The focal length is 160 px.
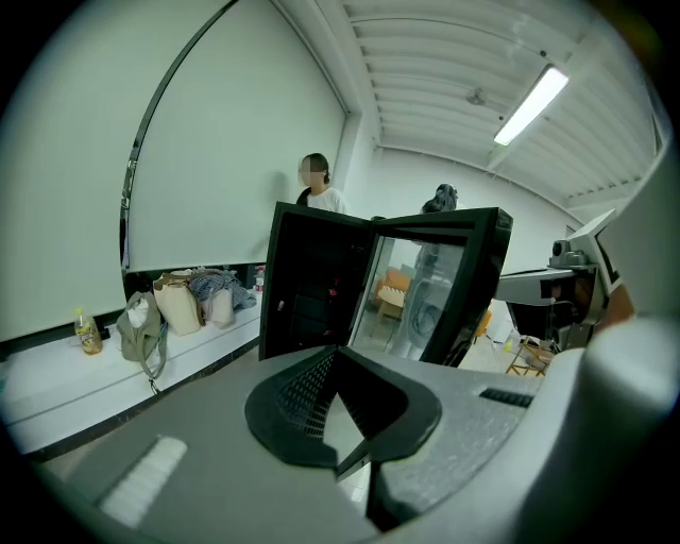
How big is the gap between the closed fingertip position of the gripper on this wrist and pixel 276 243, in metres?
0.521

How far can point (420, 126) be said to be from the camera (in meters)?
1.792

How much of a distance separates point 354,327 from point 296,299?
1.537ft

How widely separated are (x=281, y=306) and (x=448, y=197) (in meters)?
1.463

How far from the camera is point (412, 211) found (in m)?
2.458

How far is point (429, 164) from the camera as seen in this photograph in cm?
222.7

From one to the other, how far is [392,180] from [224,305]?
2.902 meters

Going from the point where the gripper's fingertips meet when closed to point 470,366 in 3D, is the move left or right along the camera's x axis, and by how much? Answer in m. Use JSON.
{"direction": "right", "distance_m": 1.475}

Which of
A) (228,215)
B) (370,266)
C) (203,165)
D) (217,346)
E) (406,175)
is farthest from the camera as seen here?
(406,175)

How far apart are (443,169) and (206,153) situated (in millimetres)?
3108

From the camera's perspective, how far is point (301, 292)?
86.5cm

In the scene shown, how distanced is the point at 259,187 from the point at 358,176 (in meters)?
1.555

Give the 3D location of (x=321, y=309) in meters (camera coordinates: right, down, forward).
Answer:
(-0.090, 0.232, 0.871)

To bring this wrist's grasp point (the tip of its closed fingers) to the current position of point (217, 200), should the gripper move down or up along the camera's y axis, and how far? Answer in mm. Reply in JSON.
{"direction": "up", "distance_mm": 456}

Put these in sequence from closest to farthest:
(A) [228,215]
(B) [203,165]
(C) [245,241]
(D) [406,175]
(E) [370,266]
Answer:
(E) [370,266] < (B) [203,165] < (A) [228,215] < (C) [245,241] < (D) [406,175]

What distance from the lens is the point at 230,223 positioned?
2.976 ft

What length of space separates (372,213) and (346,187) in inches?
38.90

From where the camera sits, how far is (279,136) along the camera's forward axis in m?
0.969

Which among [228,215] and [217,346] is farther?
[228,215]

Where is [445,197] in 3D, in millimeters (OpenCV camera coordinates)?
(887, -583, 1110)

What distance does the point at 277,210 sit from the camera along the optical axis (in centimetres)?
53.1

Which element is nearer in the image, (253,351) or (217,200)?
(217,200)

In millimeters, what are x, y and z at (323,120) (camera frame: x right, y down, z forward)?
(-143, -1499, 1286)

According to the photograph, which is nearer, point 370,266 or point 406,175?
point 370,266

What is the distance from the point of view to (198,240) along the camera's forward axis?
754mm

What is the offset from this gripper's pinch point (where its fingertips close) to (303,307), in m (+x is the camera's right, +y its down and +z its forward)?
(-0.205, 0.174, 0.783)

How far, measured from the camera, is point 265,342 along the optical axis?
0.634 meters
